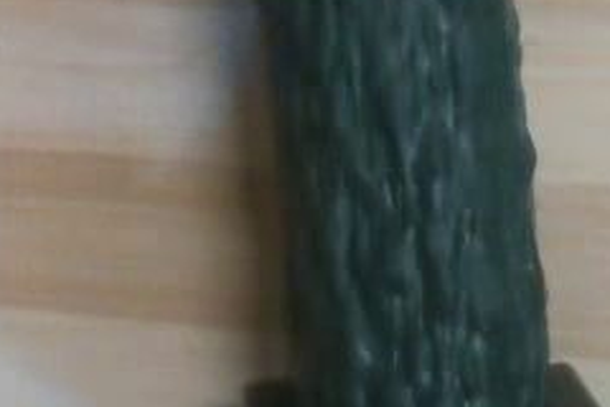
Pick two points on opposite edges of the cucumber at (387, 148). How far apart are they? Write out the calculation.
Physical span: about 2.8 cm
Edge pixels: (282, 159), (530, 135)
Apparent span = sqrt((530 - 282)^2 + (159 - 135)^2) = 249 px
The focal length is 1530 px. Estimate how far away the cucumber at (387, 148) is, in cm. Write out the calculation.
Distance from the camera = focal length * physical span / apparent span = 1530 * 2.8 / 249 = 17.2 cm
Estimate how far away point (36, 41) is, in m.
0.232
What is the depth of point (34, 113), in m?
0.231
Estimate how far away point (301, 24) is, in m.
0.175
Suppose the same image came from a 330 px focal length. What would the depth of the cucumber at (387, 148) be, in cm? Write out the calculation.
Distance from the camera = focal length * physical span / apparent span = 330 * 2.8 / 249 = 3.7 cm
